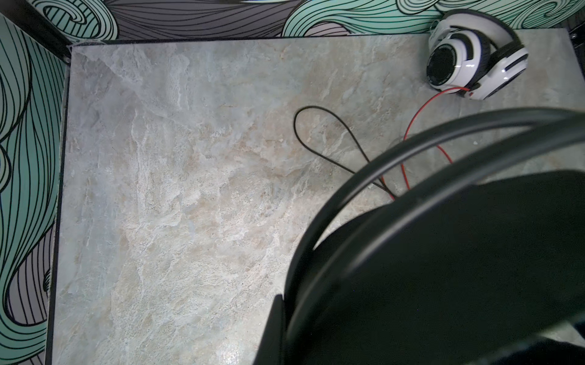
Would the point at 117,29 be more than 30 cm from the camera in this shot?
Yes.
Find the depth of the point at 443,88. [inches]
15.9
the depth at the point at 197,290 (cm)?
34.9
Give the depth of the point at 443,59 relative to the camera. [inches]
15.2
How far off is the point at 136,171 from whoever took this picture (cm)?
37.4
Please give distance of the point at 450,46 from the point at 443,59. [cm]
2.0
